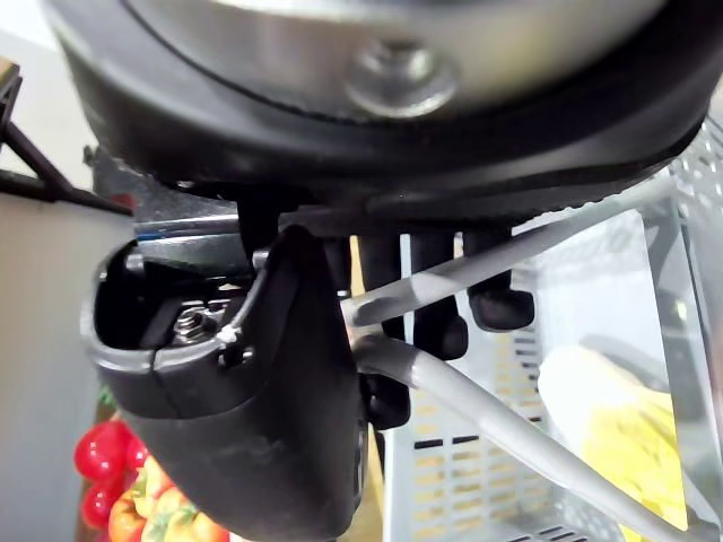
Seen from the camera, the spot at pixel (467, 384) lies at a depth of 9.8 cm.
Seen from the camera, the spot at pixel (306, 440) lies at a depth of 6.2 cm.
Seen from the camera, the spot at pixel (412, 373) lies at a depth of 9.7 cm.
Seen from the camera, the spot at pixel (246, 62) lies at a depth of 4.4 cm.
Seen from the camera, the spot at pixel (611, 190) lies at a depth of 6.8 cm.
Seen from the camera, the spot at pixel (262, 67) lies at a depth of 4.4 cm.
